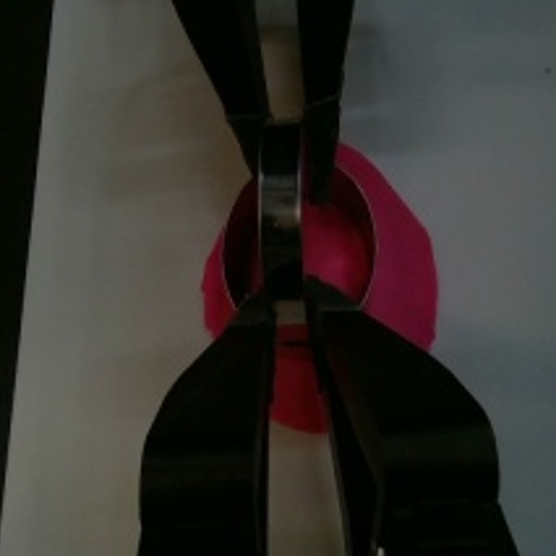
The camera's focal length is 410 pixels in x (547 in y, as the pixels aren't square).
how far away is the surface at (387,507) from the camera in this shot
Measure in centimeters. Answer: 7.3 centimeters, roughly.
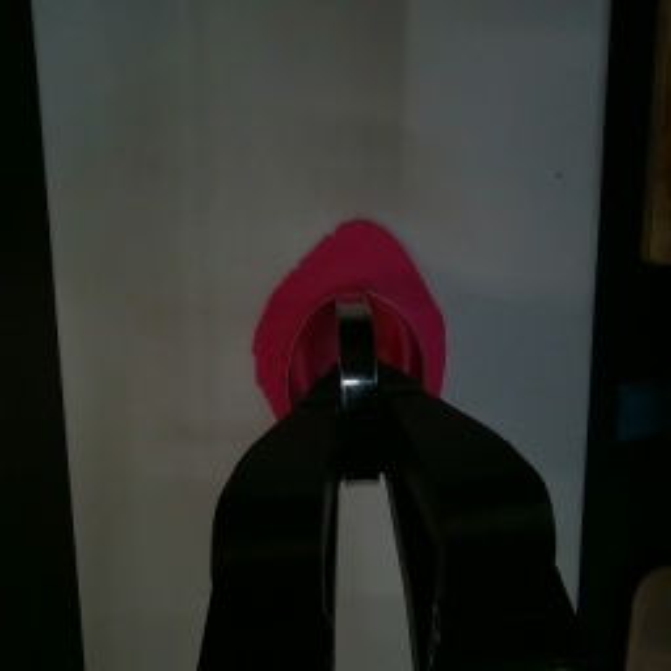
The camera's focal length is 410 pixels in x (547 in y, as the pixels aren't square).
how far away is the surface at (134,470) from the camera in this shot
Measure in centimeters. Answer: 20.0 centimeters, roughly.
